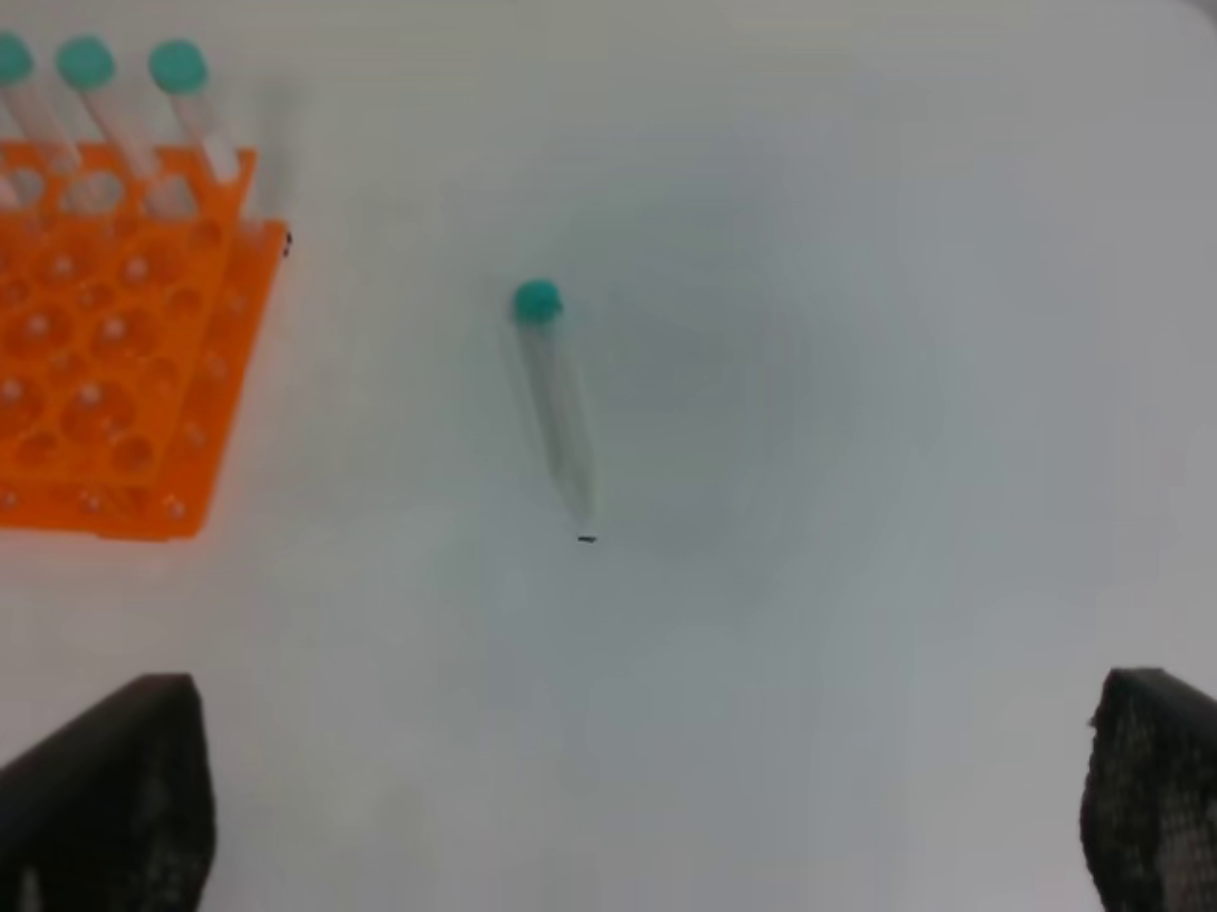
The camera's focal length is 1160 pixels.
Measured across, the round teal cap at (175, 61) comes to 2 centimetres.
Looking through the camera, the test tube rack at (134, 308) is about 47 centimetres away.
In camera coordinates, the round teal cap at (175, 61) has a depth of 44 centimetres.
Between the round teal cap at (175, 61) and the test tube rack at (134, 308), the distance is 10 centimetres.
